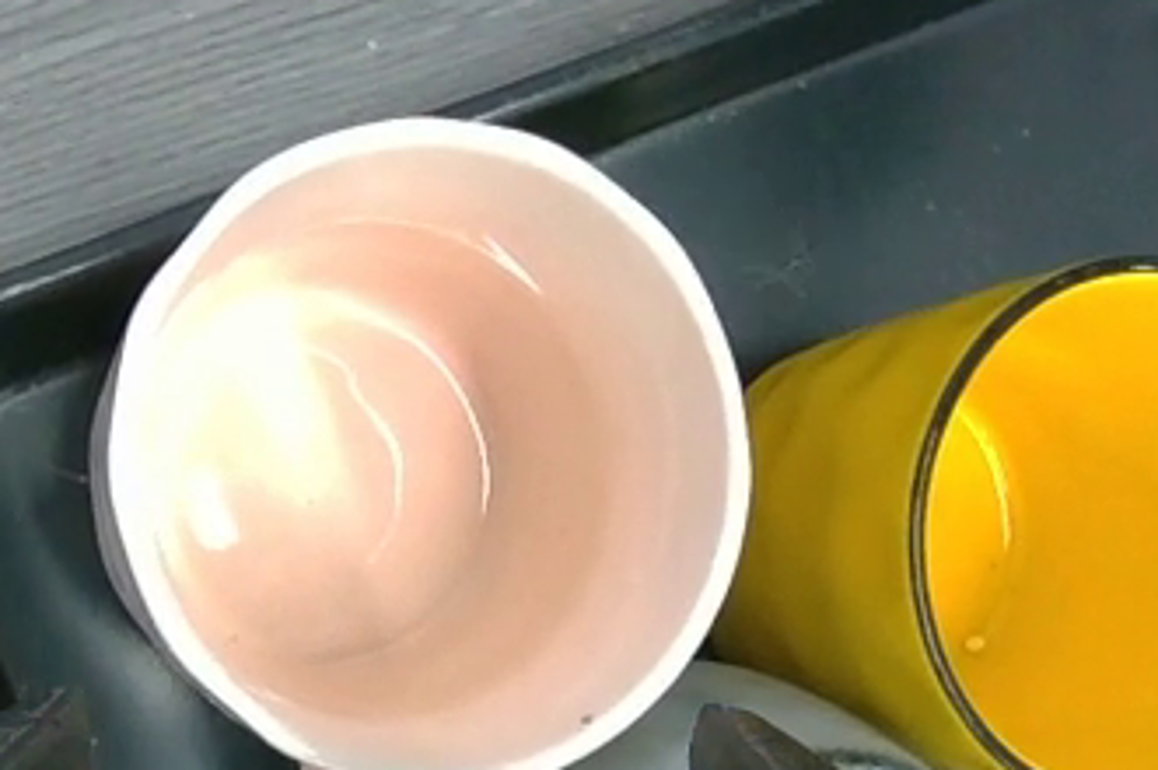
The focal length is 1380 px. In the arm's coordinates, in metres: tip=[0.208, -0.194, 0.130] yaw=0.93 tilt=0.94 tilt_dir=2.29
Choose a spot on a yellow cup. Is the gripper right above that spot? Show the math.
Yellow cup: at (1054, 519)
Where the gripper would land: (319, 704)
Error right in the image: about 0.165 m
Error up in the image: about 0.033 m
Image right, in the arm's axes = (cos(yaw), sin(yaw)) = (cos(0.93), sin(0.93)) = (0.598, 0.802)
Image up, in the arm's axes = (-sin(yaw), cos(yaw)) = (-0.802, 0.598)
Move = error right * image right + error up * image up = 0.165 * (0.598, 0.802) + 0.033 * (-0.802, 0.598) = (0.072, 0.152) m
Target = tip + move = (0.208, -0.194) + (0.072, 0.152) = (0.280, -0.042) m
Distance to move = sqrt(0.072^2 + 0.152^2) = 0.168 m
Lined up (within 0.02 m)? 0.168 >= 0.02, so no
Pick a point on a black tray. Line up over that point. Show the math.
Black tray: at (1131, 64)
Where the gripper would land: (319, 704)
Error right in the image: about 0.206 m
Error up in the image: about 0.141 m
Image right, in the arm's axes = (cos(yaw), sin(yaw)) = (cos(0.93), sin(0.93)) = (0.598, 0.802)
Image up, in the arm's axes = (-sin(yaw), cos(yaw)) = (-0.802, 0.598)
Move = error right * image right + error up * image up = 0.206 * (0.598, 0.802) + 0.141 * (-0.802, 0.598) = (0.010, 0.250) m
Target = tip + move = (0.208, -0.194) + (0.010, 0.250) = (0.218, 0.056) m
Distance to move = sqrt(0.010^2 + 0.250^2) = 0.250 m
Already lined up (within 0.02 m)? 0.250 >= 0.02, so no
